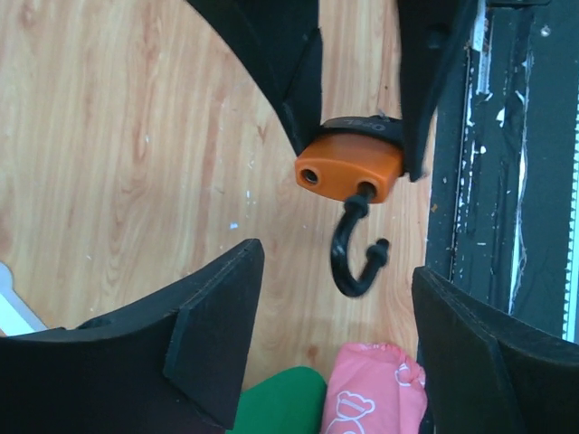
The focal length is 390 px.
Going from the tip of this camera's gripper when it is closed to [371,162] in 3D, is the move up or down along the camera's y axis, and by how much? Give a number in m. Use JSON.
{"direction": "up", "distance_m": 0.042}

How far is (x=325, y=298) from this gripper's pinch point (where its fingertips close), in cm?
30.2

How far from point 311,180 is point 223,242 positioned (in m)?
0.319

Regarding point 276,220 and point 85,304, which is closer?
point 276,220

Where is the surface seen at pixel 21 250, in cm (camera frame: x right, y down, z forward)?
(-34.3, 4.3, 53.6)

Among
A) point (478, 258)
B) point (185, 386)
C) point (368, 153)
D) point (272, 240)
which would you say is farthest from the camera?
point (272, 240)

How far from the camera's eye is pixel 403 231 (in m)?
0.427

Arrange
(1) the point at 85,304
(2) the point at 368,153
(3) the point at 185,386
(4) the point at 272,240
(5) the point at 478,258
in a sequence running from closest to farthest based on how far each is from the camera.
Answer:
(3) the point at 185,386 < (2) the point at 368,153 < (5) the point at 478,258 < (4) the point at 272,240 < (1) the point at 85,304

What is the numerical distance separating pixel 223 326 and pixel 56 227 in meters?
0.500

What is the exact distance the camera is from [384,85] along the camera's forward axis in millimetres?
447

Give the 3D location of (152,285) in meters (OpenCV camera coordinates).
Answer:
(-0.164, 0.083, 0.491)

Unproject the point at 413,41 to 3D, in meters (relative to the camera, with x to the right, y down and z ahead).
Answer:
(0.038, -0.053, 0.114)

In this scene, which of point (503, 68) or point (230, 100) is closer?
point (503, 68)

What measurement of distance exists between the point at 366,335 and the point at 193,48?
411 millimetres

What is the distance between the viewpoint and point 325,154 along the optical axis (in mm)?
163

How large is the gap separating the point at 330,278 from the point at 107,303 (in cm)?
27.8

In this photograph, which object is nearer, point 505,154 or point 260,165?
point 505,154

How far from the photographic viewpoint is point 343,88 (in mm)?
458

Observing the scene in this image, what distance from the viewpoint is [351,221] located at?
14.1 cm

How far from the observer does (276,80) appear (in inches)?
5.82

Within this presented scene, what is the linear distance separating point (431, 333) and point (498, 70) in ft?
1.358

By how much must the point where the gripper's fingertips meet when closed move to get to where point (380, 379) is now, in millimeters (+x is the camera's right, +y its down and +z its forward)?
(60, 115, 167)

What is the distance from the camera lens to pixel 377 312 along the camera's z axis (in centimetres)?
42.6

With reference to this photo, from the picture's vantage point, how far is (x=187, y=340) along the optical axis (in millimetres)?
87

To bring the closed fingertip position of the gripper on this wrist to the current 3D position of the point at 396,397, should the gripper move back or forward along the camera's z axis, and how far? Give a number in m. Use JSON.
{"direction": "forward", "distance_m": 0.162}

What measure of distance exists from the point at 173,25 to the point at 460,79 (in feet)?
1.196

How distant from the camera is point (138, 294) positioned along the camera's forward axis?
0.493 meters
